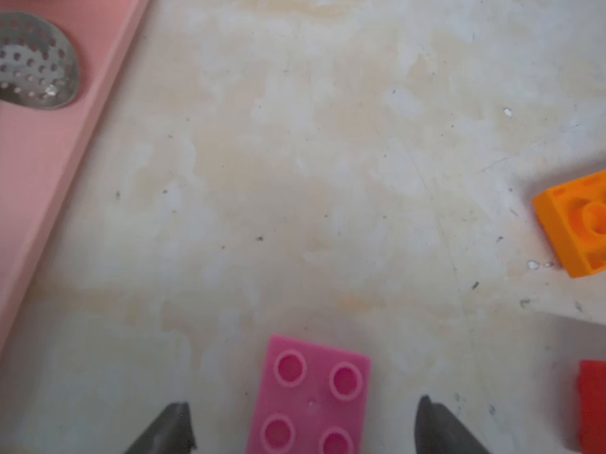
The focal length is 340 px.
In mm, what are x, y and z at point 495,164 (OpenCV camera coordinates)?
(79, -24, 143)

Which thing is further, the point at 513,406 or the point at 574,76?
the point at 574,76

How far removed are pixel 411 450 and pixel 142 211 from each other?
12.1cm

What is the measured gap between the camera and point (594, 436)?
110 mm

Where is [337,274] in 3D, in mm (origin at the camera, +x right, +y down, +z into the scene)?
(13, 16, 126)

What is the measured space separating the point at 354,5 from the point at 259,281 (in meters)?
0.128

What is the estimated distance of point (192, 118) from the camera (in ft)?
0.454

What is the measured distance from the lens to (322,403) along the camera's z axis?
101mm

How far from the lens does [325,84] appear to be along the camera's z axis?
147mm

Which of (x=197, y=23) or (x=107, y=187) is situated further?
(x=197, y=23)

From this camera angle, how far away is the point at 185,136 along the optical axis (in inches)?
5.35

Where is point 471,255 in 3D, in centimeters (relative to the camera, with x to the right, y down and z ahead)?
(6.4, 1.0, 13.1)

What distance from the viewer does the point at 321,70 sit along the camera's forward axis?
5.86 inches

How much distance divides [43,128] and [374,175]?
5.17 inches

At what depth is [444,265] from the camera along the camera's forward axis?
13.0cm

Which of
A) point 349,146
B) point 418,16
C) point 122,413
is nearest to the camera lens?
point 122,413

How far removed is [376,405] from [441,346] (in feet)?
0.097

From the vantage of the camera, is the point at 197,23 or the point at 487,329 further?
the point at 197,23

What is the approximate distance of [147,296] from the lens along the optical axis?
0.119 m

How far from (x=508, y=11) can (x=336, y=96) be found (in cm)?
9.7

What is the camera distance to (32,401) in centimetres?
10.8

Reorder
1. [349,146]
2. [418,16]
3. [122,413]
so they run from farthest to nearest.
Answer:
[418,16] → [349,146] → [122,413]

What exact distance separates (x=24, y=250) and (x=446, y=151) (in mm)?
158
